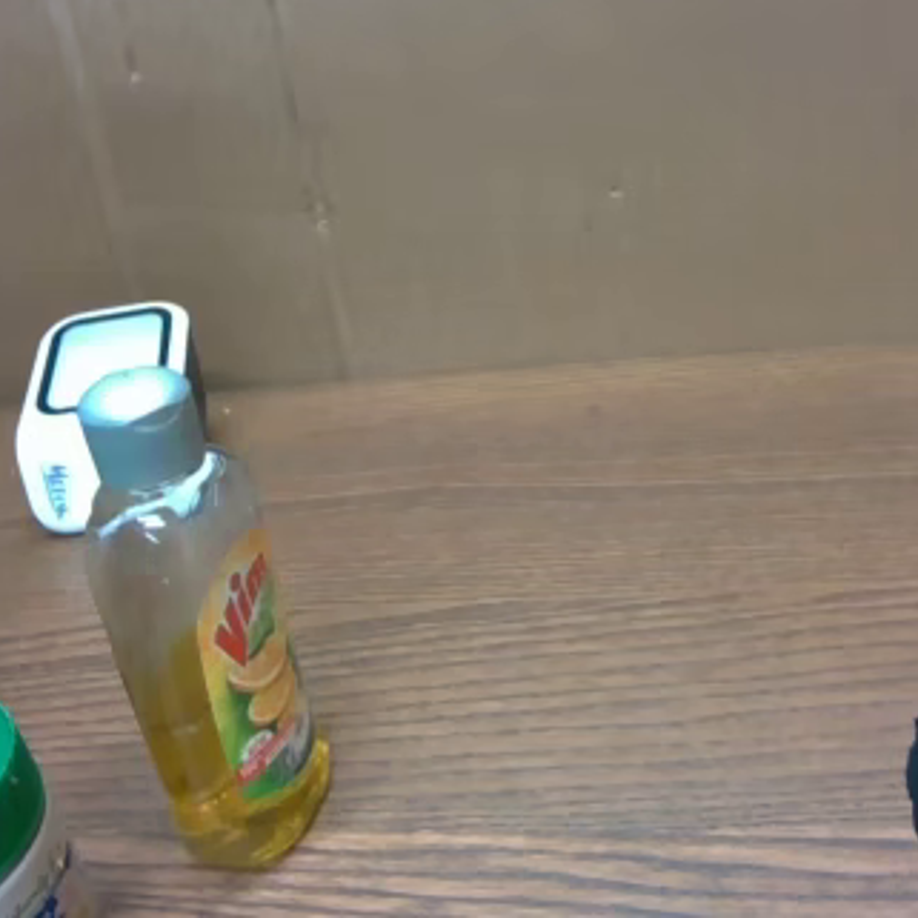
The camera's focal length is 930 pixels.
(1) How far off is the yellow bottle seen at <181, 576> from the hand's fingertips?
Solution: 186 mm
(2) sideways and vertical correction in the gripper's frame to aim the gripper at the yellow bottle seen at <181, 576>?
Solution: left: 82 mm, down: 83 mm
